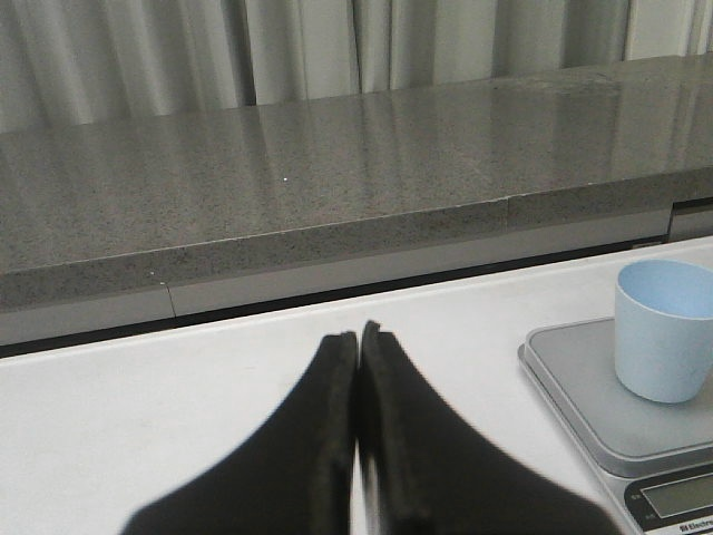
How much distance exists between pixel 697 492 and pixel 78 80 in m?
1.09

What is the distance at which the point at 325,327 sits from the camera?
22.16 inches

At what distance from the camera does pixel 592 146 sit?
725mm

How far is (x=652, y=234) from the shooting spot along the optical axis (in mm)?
674

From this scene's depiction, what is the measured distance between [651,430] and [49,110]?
1112mm

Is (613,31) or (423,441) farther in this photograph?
(613,31)

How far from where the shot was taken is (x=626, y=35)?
1.21m

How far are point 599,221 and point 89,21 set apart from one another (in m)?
0.93

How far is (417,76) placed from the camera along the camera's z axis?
1.20 m

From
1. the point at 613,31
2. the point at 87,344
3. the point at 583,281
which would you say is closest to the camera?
the point at 87,344

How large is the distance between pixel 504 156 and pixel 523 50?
24.55 inches

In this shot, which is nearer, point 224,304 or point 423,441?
point 423,441

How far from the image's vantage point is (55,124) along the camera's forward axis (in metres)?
1.07

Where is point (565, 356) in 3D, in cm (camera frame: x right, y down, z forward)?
(16.8, 9.1, 44.3)

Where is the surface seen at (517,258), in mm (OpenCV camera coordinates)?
(188, 18, 644)

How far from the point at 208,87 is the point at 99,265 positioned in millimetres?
661

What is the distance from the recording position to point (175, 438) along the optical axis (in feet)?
1.45

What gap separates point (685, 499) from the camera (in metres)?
0.34

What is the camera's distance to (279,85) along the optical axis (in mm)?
1132

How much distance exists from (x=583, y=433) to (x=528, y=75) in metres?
0.97

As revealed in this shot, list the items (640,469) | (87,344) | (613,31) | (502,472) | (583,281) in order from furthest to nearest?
(613,31), (583,281), (87,344), (640,469), (502,472)

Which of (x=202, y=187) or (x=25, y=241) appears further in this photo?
(x=202, y=187)

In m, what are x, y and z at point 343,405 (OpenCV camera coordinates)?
(-0.002, 0.026, 0.088)
